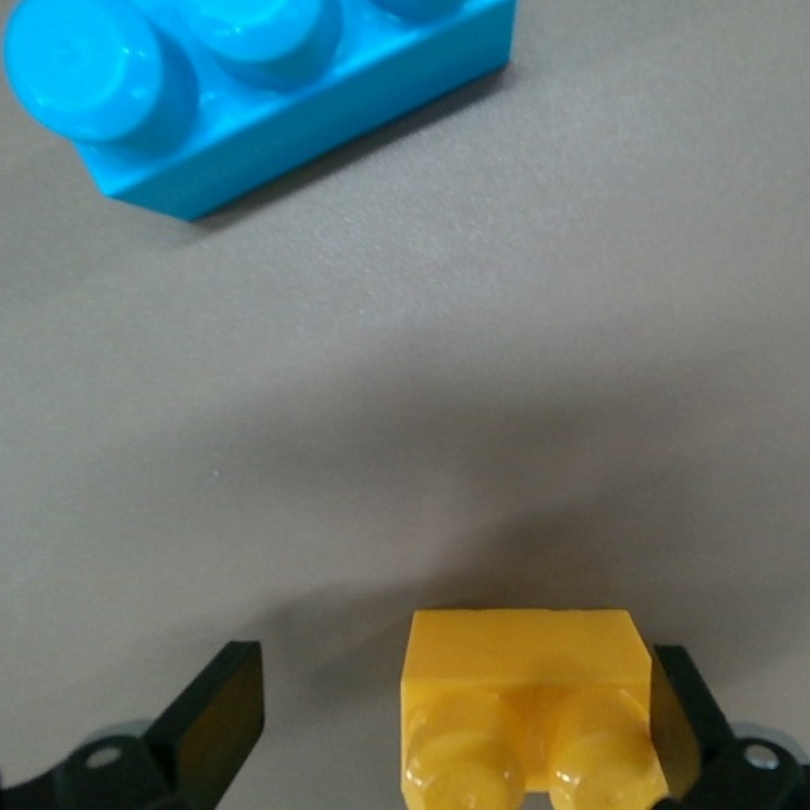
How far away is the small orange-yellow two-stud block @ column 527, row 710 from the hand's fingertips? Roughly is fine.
Roughly 23mm.

